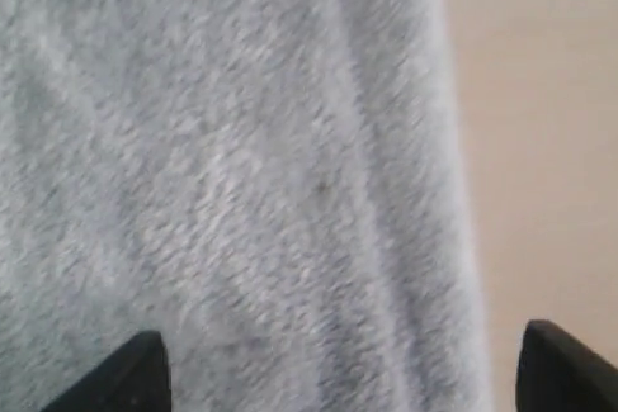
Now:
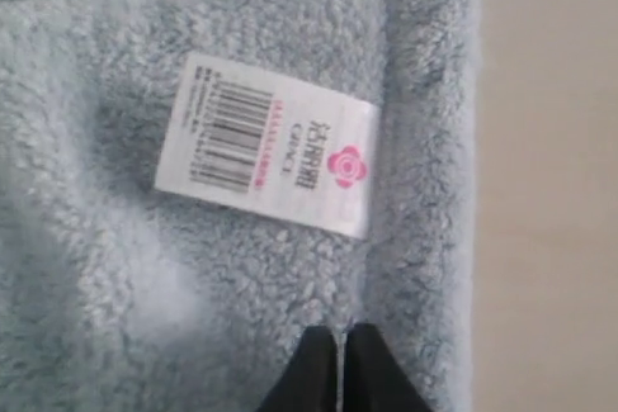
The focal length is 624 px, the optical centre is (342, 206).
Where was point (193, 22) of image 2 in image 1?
out of view
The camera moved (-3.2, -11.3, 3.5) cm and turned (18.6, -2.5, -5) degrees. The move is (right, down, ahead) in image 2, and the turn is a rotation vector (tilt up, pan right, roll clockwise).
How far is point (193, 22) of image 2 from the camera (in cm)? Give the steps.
Match in image 1: out of view, so can't triangulate
Depth ≈ 15.4 cm
